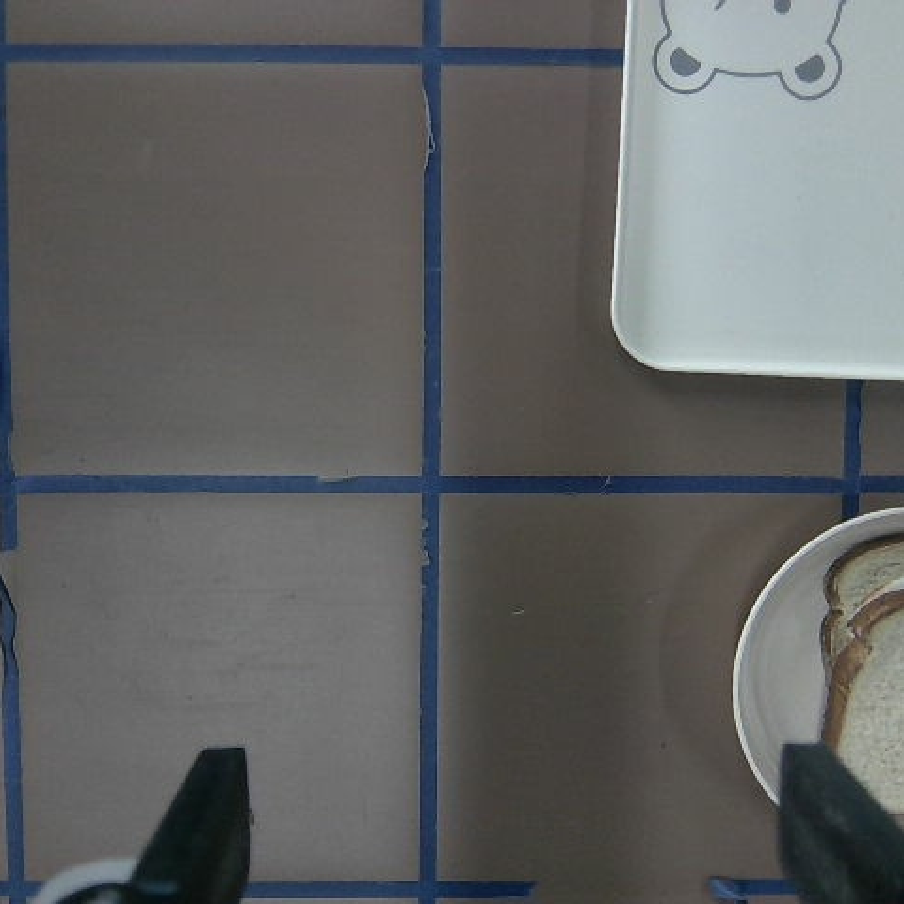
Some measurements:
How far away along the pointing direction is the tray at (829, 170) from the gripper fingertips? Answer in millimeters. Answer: ~349 millimeters
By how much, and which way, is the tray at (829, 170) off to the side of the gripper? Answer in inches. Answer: Right by 8.0 inches
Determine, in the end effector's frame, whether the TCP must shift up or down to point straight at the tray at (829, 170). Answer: Up
